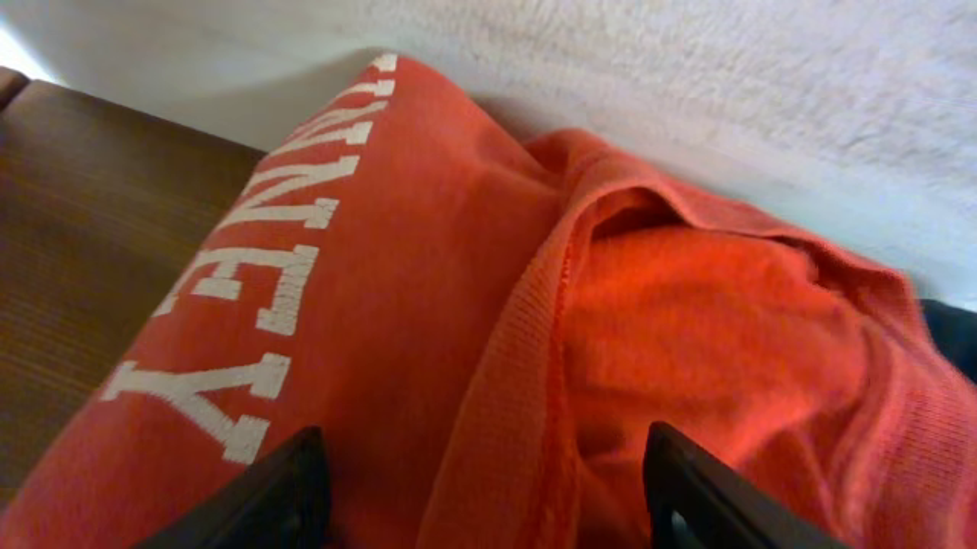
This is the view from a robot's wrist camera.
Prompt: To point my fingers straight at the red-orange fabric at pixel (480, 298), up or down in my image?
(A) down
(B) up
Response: (B)

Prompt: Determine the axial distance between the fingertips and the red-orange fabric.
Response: 3 centimetres.

